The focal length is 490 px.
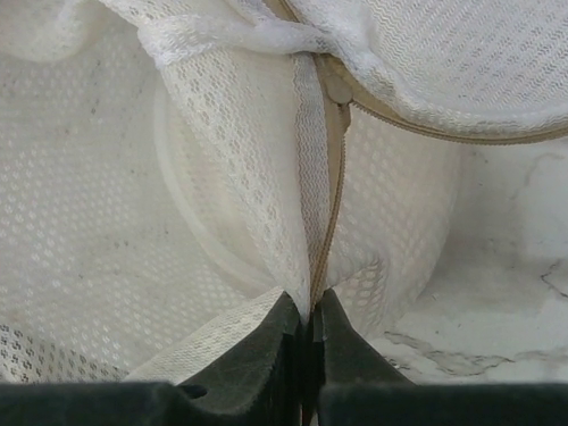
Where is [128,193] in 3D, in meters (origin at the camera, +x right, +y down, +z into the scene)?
(-0.066, -0.008, 0.219)

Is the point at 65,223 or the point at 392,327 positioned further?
the point at 392,327

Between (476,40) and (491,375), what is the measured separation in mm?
137

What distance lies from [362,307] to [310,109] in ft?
0.271

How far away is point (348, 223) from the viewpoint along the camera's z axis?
7.15 inches

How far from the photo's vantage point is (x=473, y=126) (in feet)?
0.482

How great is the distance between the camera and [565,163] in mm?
167

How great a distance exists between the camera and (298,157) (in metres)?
0.145

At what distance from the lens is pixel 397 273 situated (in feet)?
0.637

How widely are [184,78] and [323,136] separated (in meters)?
0.048

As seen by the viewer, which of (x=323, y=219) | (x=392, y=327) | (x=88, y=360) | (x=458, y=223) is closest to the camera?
(x=323, y=219)

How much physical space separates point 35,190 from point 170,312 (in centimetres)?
6.9

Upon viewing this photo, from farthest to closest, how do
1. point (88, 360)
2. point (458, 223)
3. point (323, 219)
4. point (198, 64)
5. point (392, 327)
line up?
point (392, 327) → point (458, 223) → point (88, 360) → point (323, 219) → point (198, 64)

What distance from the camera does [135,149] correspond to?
221 millimetres

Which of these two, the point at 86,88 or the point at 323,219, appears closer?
the point at 323,219

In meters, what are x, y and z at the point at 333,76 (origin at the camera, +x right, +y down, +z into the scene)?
(0.016, -0.044, 0.159)

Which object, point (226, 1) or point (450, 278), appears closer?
point (226, 1)

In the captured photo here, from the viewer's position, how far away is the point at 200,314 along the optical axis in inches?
8.47

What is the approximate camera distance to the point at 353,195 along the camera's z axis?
0.184 metres

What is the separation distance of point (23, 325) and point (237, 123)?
10.1cm

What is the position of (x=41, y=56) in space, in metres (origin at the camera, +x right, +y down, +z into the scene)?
(-0.081, -0.053, 0.176)

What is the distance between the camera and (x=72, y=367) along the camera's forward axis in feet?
0.551

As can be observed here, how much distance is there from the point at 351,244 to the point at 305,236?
5.0cm
